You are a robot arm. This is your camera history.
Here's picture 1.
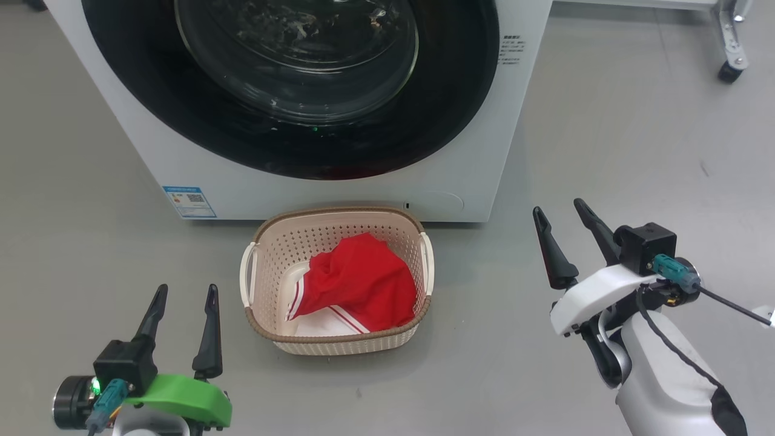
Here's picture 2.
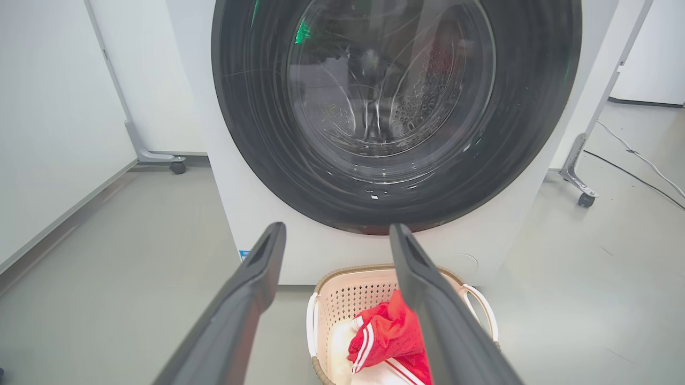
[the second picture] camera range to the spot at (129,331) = 0.515m
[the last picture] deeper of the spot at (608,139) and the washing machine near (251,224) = the spot at (608,139)
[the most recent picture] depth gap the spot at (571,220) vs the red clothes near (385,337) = 0.497m
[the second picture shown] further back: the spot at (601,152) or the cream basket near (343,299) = the spot at (601,152)
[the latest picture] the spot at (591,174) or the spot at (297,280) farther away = the spot at (591,174)
